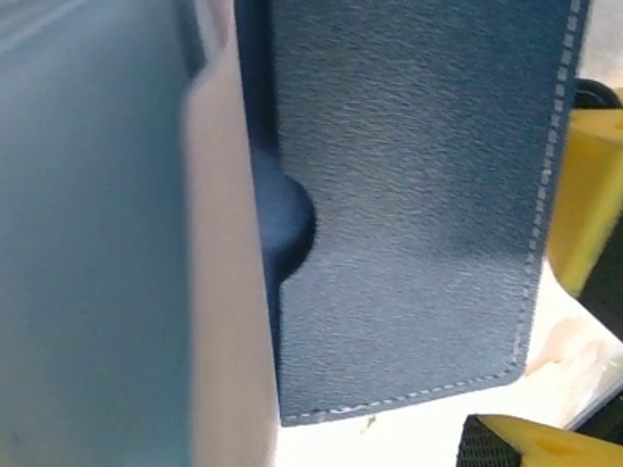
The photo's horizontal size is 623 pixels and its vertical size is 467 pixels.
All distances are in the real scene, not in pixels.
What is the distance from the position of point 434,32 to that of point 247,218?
0.043 metres

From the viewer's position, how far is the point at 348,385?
0.136 meters

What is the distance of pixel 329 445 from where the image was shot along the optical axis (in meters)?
0.190

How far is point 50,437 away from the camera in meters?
0.079

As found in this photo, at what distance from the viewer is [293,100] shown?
0.332 ft

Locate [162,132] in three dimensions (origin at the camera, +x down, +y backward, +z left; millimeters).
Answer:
(-14, -85, 21)

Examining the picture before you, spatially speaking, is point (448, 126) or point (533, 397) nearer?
point (448, 126)

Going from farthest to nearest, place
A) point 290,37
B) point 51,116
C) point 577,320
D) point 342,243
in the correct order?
point 577,320
point 342,243
point 290,37
point 51,116

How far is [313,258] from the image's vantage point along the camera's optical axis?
0.384ft

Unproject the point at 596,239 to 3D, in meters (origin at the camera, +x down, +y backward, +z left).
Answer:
(0.001, -0.129, -0.055)

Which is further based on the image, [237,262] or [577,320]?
[577,320]

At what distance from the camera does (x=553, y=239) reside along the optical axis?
13.9 cm

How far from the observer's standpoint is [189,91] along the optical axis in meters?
0.086

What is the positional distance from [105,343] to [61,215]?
2.0 centimetres

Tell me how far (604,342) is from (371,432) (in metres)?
0.163

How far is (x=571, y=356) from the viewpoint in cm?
29.3

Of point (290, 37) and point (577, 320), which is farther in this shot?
point (577, 320)

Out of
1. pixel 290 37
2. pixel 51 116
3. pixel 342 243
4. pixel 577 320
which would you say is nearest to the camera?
pixel 51 116

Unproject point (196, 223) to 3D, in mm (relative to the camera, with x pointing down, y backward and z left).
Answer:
(-2, -91, 17)

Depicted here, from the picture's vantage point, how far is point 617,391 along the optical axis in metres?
0.367

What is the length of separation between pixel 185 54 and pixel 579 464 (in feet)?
0.236

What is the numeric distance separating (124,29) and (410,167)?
0.189 feet
